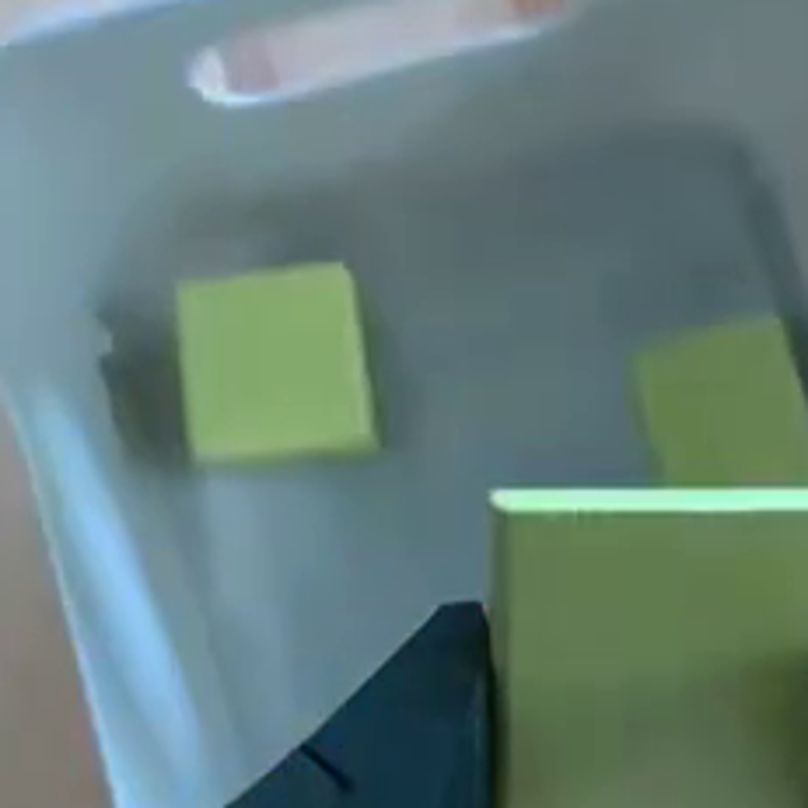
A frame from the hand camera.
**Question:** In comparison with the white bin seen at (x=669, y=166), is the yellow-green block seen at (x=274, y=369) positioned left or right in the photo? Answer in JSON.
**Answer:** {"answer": "left"}

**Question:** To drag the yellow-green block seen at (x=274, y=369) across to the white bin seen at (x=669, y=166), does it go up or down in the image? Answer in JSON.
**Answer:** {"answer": "up"}

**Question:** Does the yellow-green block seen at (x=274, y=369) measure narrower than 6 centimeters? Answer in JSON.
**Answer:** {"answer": true}

